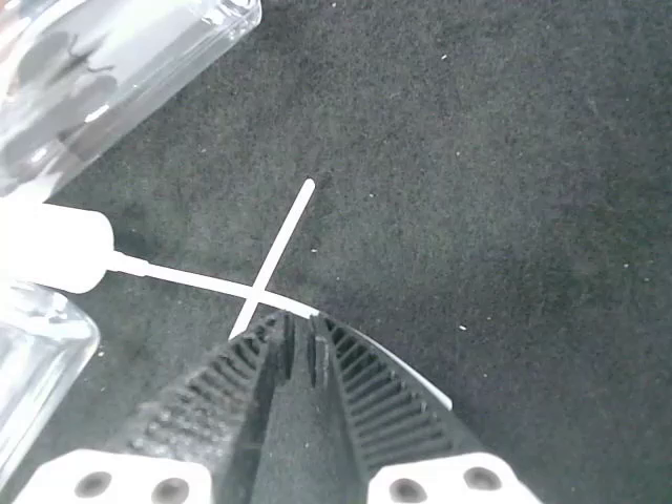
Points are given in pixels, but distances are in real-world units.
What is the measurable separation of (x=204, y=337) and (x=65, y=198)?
0.07 m

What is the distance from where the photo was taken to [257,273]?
14.7 centimetres

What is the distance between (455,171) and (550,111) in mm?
33

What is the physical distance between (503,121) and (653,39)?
48 millimetres

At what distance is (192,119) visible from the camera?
0.15 meters

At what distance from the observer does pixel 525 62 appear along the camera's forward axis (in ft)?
0.48

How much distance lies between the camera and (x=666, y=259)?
134 millimetres

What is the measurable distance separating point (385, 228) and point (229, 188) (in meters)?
0.05

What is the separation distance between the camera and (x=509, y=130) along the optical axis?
145 mm

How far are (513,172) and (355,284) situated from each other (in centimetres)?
5.8

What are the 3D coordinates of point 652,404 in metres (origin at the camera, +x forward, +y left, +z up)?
(0.135, -0.092, -0.045)

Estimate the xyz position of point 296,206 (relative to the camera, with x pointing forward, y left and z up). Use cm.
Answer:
(14.9, 1.0, 1.2)

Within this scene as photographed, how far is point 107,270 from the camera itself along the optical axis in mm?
150

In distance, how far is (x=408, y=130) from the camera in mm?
148

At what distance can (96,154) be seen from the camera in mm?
157

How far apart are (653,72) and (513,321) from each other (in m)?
0.08

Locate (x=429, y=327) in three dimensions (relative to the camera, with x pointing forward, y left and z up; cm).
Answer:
(13.9, -2.9, -2.4)

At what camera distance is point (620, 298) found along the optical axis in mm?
138
